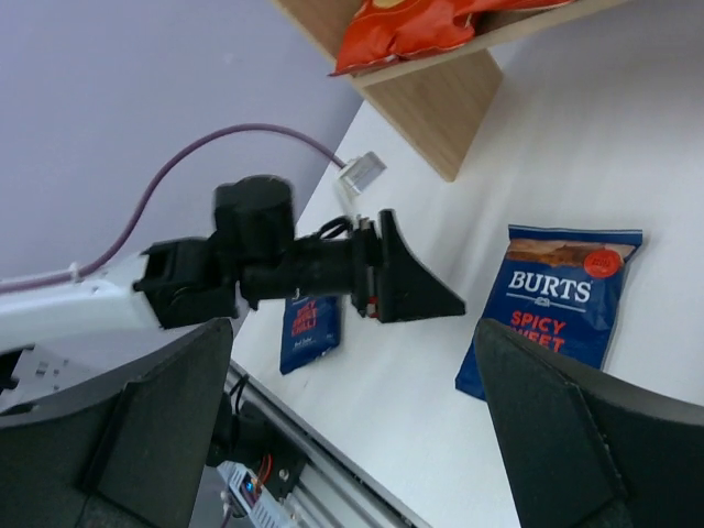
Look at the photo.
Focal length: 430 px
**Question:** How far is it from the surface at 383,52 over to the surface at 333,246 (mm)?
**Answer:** 194 mm.

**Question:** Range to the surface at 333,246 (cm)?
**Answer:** 40.6 cm.

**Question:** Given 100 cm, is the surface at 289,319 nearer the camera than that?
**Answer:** Yes.

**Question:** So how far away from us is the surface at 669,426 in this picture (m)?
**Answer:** 0.056 m.

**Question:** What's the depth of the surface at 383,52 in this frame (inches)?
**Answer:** 16.3 in.

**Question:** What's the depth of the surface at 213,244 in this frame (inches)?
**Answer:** 15.6 in.

